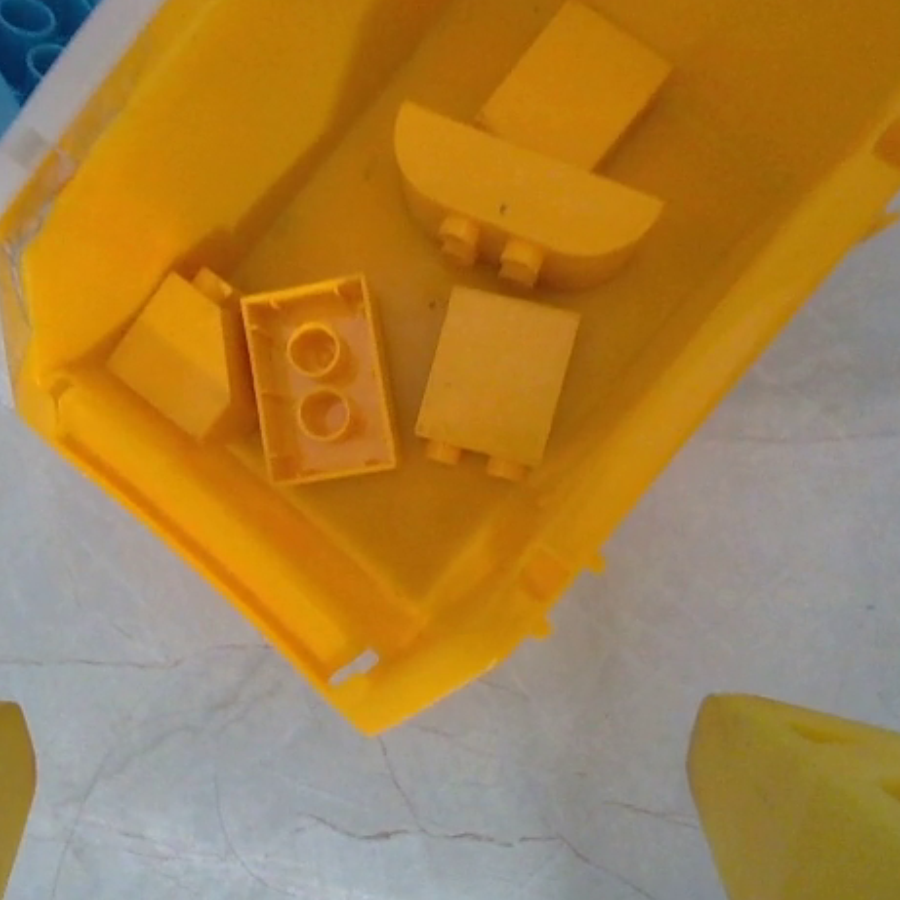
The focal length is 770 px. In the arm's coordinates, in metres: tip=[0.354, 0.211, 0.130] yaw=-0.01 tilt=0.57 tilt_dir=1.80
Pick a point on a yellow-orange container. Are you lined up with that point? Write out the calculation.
Yellow-orange container: at (231, 153)
Going straight down, the gripper lands at: (401, 654)
Gap right in the picture: about -0.038 m
Gap up in the picture: about 0.110 m
Picture right, in the arm's axes = (cos(yaw), sin(yaw)) = (cos(-0.01), sin(-0.01)) = (1.000, -0.010)
Picture up, in the arm's axes = (-sin(yaw), cos(yaw)) = (0.010, 1.000)
Move = gap right * picture right + gap up * picture up = -0.038 * (1.000, -0.010) + 0.110 * (0.010, 1.000) = (-0.037, 0.110) m
New position = tip + move = (0.354, 0.211) + (-0.037, 0.110) = (0.317, 0.321) m
Distance to move = sqrt((-0.037)^2 + 0.110^2) = 0.116 m
Lined up (within 0.02 m)? 0.116 >= 0.02, so no
